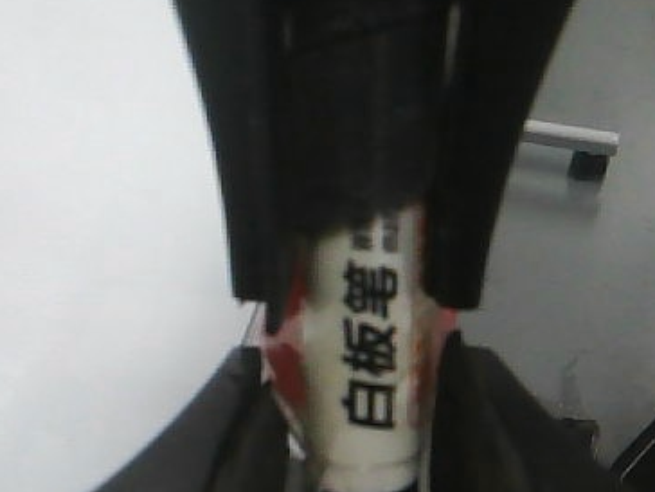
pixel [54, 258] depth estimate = 402 millimeters
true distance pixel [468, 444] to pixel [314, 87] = 45 millimeters
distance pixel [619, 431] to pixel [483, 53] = 1097 millimeters
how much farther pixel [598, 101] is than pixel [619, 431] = 245 millimeters
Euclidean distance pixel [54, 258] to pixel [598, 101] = 1112 millimeters
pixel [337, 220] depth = 101 millimeters
